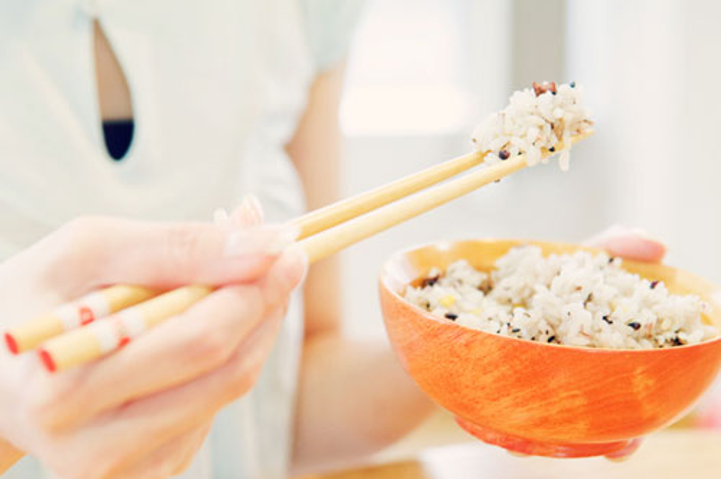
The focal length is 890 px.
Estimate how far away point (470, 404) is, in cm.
33.0
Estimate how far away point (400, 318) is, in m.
0.34
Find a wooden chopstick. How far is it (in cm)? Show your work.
Location: (312, 244)
Edge pixels: (43, 361), (589, 132)
Span in the image = √((589 − 43)² + (361 − 132)²) = 592 px
True span ≈ 20.5 cm
Distance from the camera = focal length × true span ÷ span in the image = 890 × 20.5 ÷ 592 = 30.8 cm
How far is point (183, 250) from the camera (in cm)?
28.8
